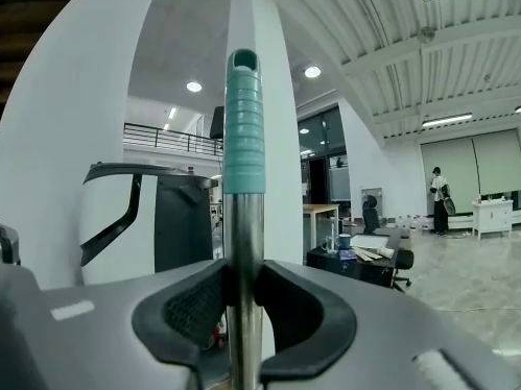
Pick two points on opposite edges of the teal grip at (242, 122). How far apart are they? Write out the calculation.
True span ≈ 2.5 cm
Endpoints: (225, 122), (263, 122)
Span in the image = 263 - 225 = 38 px
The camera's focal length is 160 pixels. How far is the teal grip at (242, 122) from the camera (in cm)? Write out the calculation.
Distance = focal length × true span / span in the image = 160 × 2.5 / 38 = 10.5 cm
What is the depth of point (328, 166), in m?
6.034
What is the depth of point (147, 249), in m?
0.595
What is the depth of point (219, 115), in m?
1.362
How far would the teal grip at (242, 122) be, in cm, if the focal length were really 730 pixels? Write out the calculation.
Distance = focal length × true span / span in the image = 730 × 2.5 / 38 = 48.0 cm
